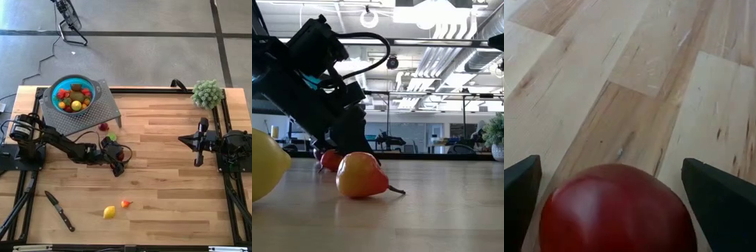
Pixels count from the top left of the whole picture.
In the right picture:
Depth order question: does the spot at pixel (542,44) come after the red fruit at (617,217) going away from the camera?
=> yes
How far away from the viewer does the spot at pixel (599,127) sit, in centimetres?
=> Around 12.3 centimetres.
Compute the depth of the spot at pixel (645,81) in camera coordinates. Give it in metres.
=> 0.144 metres.
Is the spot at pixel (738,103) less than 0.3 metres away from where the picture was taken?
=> yes
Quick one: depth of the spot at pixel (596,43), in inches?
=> Somewhere near 6.0 inches.
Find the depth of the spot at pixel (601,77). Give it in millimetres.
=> I'd estimate 140 millimetres.
